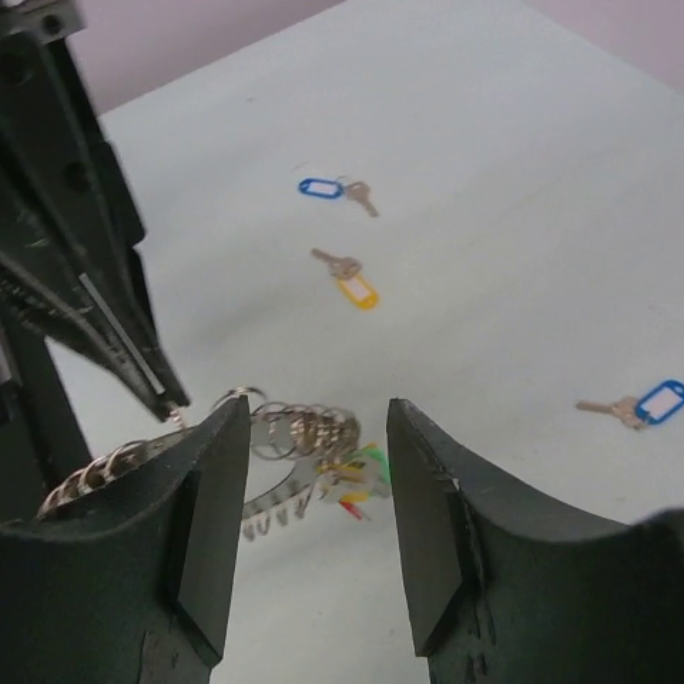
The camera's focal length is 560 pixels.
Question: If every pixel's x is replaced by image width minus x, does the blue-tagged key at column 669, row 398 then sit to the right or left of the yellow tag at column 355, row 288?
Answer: left

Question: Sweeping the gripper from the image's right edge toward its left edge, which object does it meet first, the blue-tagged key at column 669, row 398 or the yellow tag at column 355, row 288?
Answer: the blue-tagged key

